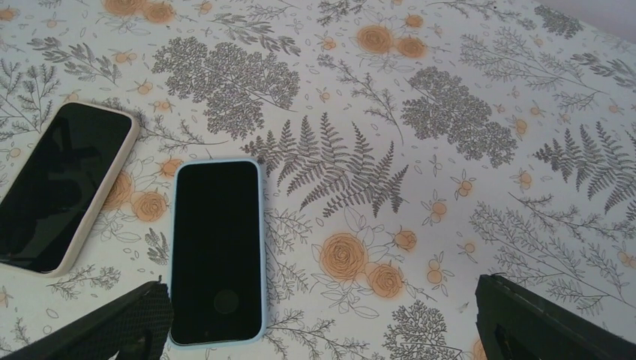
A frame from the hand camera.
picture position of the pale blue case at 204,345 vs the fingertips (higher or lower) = lower
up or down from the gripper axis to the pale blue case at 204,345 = down
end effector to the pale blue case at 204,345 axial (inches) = 3.6
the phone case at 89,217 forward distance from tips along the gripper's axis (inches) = 5.9
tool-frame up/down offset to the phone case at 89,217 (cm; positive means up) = -6.8
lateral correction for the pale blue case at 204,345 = left
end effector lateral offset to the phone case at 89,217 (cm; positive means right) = -19.7
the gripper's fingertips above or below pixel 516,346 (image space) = above
